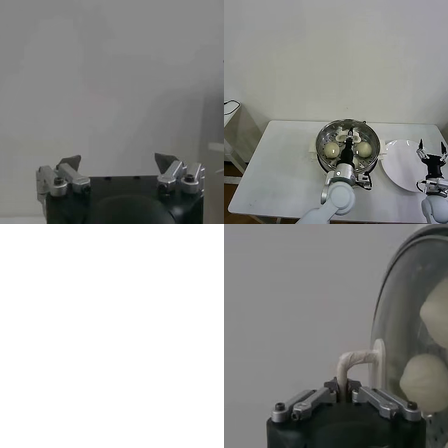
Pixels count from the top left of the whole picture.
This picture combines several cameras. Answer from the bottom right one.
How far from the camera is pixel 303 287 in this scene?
0.51 metres

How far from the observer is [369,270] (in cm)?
52.9

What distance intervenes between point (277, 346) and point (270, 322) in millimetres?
62

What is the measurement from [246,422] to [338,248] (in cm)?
49.1

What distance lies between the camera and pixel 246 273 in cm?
49.8

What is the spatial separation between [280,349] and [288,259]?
0.758 ft

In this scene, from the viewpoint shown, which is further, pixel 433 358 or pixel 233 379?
pixel 233 379

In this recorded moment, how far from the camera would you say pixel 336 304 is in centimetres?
51.4

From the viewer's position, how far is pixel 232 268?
1.621 ft

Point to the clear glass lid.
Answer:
(401, 315)

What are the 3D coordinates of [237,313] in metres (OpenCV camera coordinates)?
(-0.244, -0.056, 0.484)

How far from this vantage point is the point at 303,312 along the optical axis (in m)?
0.50

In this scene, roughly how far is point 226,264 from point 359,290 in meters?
0.34

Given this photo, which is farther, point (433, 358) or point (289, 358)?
point (289, 358)

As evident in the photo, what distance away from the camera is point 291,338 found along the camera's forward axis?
49.4 cm

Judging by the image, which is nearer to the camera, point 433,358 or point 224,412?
point 433,358

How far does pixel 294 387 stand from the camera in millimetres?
483

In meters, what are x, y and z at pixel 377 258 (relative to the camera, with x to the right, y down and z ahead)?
(0.108, -0.204, 0.534)
